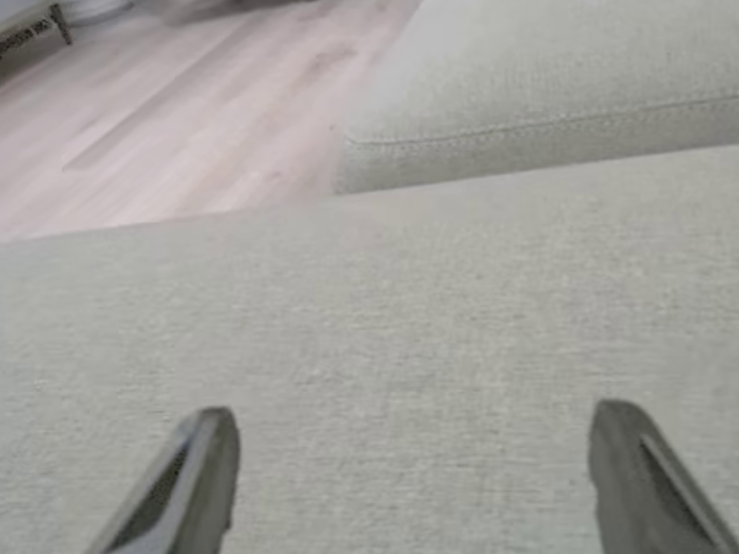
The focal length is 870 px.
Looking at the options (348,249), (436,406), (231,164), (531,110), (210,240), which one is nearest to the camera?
(436,406)

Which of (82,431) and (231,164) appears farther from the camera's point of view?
(231,164)

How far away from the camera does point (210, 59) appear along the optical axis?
2.354 metres

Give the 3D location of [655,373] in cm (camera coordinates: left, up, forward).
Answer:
(-7.6, -2.6, 22.8)

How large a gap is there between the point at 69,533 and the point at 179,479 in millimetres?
161

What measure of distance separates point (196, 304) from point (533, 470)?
0.169 meters

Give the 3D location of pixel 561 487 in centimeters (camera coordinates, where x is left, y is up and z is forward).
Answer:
(-4.6, -5.0, 20.1)

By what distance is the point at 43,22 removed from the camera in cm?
325.2

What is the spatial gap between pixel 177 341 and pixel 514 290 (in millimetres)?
120

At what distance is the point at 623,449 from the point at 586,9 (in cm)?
57.0

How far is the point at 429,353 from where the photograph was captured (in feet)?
0.859

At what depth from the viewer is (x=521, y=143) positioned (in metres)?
0.547

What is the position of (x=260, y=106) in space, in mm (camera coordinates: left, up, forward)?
(229, 355, 1888)

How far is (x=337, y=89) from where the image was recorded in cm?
186.2

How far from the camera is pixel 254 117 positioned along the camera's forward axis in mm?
1830

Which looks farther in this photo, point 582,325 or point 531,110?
point 531,110

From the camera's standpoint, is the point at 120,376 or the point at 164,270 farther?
the point at 164,270

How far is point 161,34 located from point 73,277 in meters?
2.579

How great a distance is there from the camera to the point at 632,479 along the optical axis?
0.293ft

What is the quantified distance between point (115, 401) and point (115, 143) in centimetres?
173.3

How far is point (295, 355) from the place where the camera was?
11.01 inches

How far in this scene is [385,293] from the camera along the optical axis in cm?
30.3

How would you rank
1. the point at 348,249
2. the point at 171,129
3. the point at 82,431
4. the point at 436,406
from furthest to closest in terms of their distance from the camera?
the point at 171,129
the point at 348,249
the point at 82,431
the point at 436,406
